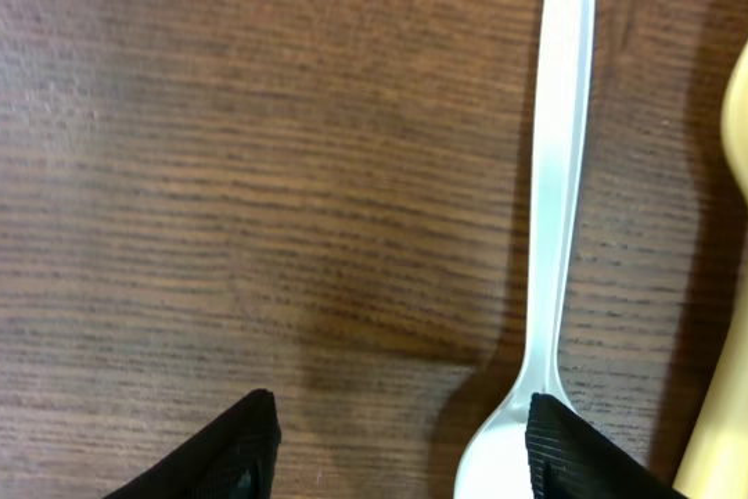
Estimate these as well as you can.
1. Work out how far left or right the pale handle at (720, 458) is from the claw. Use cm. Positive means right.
7.7
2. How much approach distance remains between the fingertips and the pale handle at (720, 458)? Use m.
0.005
